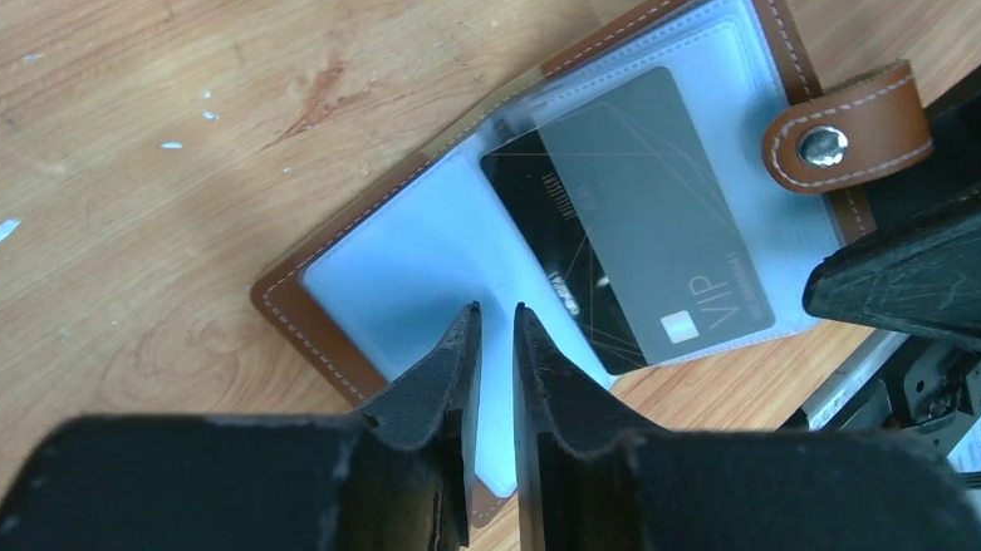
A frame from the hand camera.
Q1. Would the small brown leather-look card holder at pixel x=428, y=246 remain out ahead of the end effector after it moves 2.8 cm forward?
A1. No.

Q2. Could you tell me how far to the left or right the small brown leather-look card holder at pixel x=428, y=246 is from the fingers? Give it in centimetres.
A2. Looks like 1.8 cm left.

